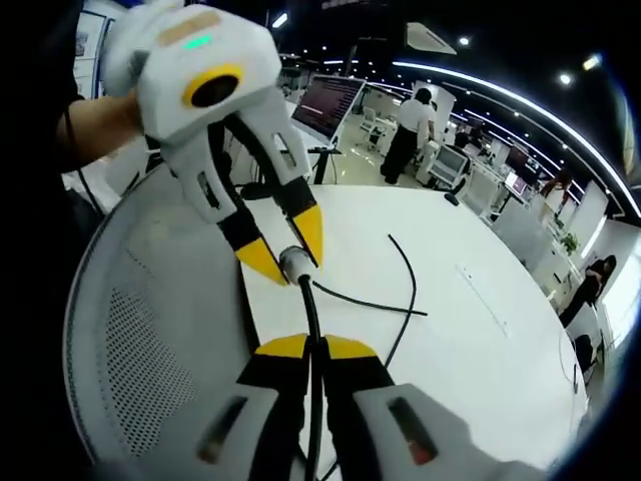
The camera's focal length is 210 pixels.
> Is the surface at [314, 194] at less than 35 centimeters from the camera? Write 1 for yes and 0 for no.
0
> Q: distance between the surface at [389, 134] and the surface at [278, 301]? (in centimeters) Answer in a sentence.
The estimated distance from the surface at [278, 301] to the surface at [389, 134] is 408.7 centimeters.
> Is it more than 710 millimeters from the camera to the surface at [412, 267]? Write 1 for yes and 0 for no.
0
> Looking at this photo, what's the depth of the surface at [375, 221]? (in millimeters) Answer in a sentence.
The distance from the camera to the surface at [375, 221] is 612 millimeters.
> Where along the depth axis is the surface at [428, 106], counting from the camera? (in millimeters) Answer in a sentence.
The depth of the surface at [428, 106] is 2197 millimeters.
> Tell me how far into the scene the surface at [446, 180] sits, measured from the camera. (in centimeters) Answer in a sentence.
Looking through the camera, the surface at [446, 180] is about 231.0 centimeters away.
